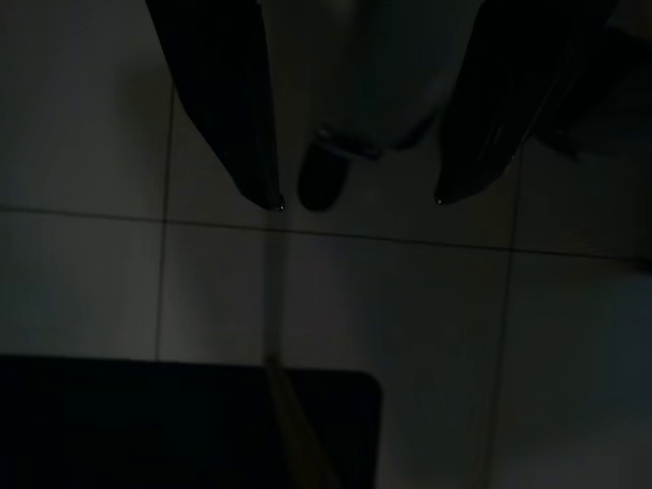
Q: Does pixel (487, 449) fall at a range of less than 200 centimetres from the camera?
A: Yes
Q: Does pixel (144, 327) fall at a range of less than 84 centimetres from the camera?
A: Yes
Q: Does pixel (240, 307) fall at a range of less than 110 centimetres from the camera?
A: Yes
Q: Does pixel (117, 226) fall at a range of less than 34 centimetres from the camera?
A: No
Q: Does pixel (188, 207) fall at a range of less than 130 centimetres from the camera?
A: Yes
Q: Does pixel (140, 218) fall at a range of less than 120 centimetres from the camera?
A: Yes
